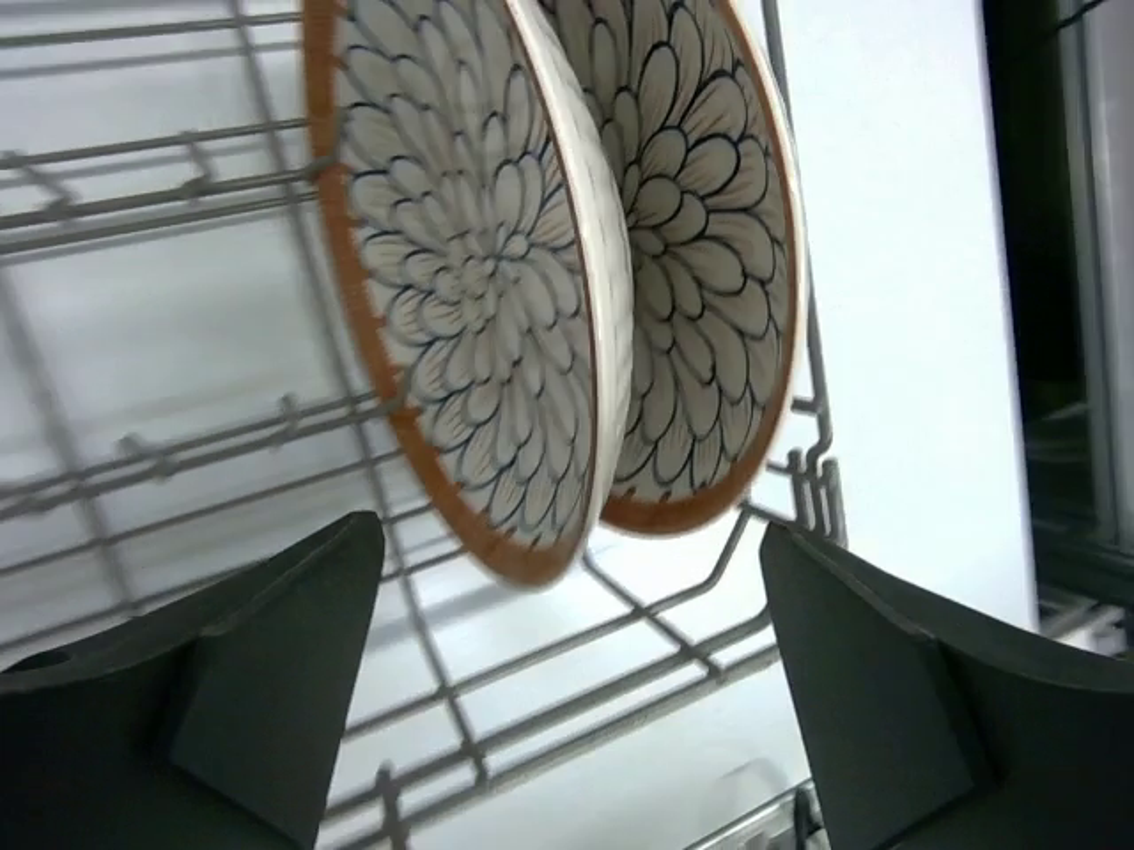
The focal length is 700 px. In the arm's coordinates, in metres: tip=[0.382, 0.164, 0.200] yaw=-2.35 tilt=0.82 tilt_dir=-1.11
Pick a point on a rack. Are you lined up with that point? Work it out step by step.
Rack: pixel (84, 509)
Where the gripper would land if lowered straight down: (460, 461)
Offset right in the image ~ -0.147 m
Offset up in the image ~ -0.022 m
Image right, in the arm's axes = (cos(yaw), sin(yaw)) = (cos(-2.35), sin(-2.35)) = (-0.703, -0.711)
Image up, in the arm's axes = (-sin(yaw), cos(yaw)) = (0.711, -0.703)
Move = offset right * image right + offset up * image up = -0.147 * (-0.703, -0.711) + (-0.022) * (0.711, -0.703) = (0.088, 0.120) m
Goal = tip + move = (0.382, 0.164) + (0.088, 0.120) = (0.470, 0.284) m
Length of the move = sqrt(0.088**2 + 0.120**2) = 0.149 m
Lined up (within 0.02 m)? 0.149 >= 0.02, so no
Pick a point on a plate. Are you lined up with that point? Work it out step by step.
Plate: pixel (470, 204)
Where the gripper would land if lowered straight down: (460, 461)
Offset right in the image ~ 0.000 m
Offset up in the image ~ 0.090 m
Image right, in the arm's axes = (cos(yaw), sin(yaw)) = (cos(-2.35), sin(-2.35)) = (-0.703, -0.711)
Image up, in the arm's axes = (-sin(yaw), cos(yaw)) = (0.711, -0.703)
Move = offset right * image right + offset up * image up = 0.000 * (-0.703, -0.711) + 0.090 * (0.711, -0.703) = (0.064, -0.063) m
Goal = tip + move = (0.382, 0.164) + (0.064, -0.063) = (0.446, 0.101) m
Length of the move = sqrt(0.064**2 + (-0.063)**2) = 0.090 m
Lined up (within 0.02 m)? 0.090 >= 0.02, so no
